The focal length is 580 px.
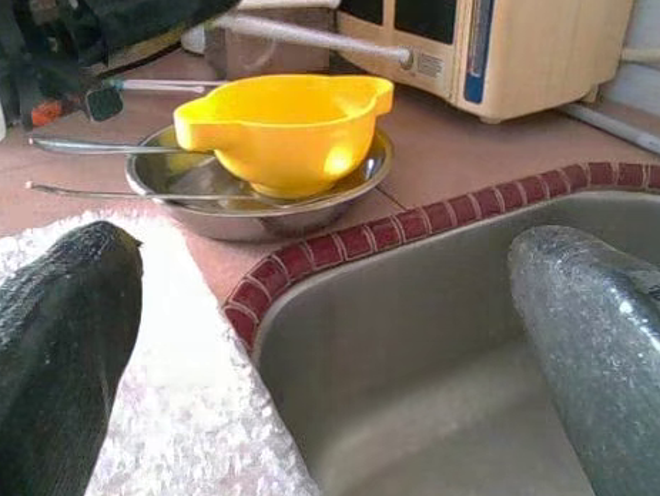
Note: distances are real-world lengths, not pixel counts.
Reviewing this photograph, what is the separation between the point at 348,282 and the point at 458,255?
0.264 feet

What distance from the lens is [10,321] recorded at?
2.52 inches

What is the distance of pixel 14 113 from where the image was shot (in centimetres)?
20.1

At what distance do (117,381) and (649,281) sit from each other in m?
0.076

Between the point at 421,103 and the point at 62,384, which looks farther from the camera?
the point at 421,103

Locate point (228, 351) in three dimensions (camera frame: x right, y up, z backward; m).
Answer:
(-0.038, -0.037, -0.209)

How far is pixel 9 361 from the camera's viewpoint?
0.060m

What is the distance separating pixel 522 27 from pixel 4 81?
1.054 ft

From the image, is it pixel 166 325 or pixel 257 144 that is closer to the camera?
pixel 166 325

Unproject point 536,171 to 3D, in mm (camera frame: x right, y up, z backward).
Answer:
(140, 52, -391)

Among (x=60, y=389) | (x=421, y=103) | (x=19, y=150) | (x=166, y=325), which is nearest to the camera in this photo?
(x=60, y=389)

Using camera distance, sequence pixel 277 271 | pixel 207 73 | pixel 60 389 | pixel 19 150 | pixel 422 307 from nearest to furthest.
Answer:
1. pixel 60 389
2. pixel 277 271
3. pixel 422 307
4. pixel 19 150
5. pixel 207 73

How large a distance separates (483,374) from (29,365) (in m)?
0.395

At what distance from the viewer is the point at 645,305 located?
0.070m

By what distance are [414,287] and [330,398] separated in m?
0.087

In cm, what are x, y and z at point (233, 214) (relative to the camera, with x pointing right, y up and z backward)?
(-5.1, 1.8, -29.2)

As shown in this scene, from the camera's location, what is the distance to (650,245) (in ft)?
1.287

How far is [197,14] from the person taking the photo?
0.247 m

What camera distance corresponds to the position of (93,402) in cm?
7.5

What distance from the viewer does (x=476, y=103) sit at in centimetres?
41.4

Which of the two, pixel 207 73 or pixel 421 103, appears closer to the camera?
pixel 421 103

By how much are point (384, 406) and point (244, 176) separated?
18.2 centimetres

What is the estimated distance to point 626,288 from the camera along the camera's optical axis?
7.2cm
